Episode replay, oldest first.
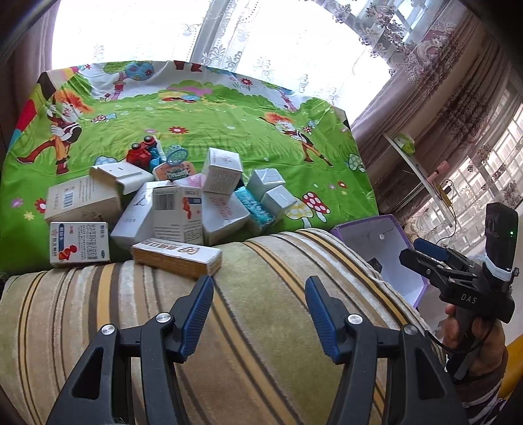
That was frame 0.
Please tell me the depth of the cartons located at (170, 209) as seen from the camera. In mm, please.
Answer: Along the camera's viewing axis, the cartons located at (170, 209) are 178 mm out.
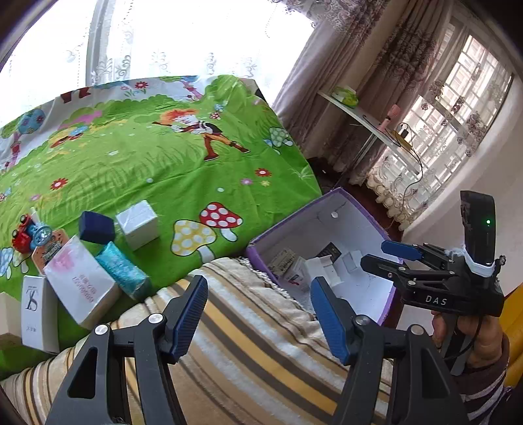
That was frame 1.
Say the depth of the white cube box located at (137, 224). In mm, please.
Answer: The distance from the camera to the white cube box located at (137, 224) is 199 mm.
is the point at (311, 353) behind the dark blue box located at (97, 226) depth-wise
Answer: No.
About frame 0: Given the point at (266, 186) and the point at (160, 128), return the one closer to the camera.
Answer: Between the point at (266, 186) and the point at (160, 128), the one closer to the camera is the point at (266, 186).
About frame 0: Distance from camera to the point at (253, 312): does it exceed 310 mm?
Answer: No.
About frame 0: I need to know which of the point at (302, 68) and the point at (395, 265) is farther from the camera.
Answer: Looking at the point at (302, 68) and the point at (395, 265), the one further back is the point at (302, 68).
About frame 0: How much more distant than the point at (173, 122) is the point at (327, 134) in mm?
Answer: The depth gap between the point at (173, 122) and the farther point at (327, 134) is 214 mm.
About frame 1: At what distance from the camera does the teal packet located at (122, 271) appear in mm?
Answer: The teal packet located at (122, 271) sits 175 mm from the camera.
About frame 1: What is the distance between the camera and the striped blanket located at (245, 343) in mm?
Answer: The striped blanket located at (245, 343) appears at a camera distance of 132 mm.
